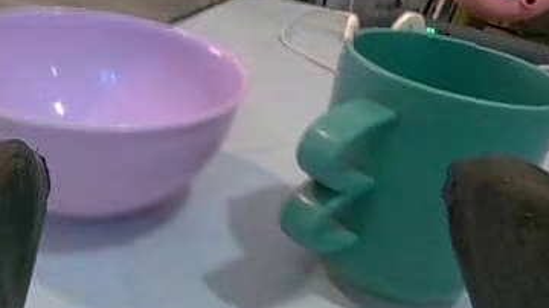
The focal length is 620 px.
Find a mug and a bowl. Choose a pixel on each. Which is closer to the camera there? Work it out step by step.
Mug: pixel (430, 159), depth ≈ 19.8 cm
Bowl: pixel (78, 104), depth ≈ 32.2 cm
Depths: 19.8 < 32.2
Closer: mug
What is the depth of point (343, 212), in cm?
21.9
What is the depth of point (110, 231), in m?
0.27
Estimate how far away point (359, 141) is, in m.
0.20
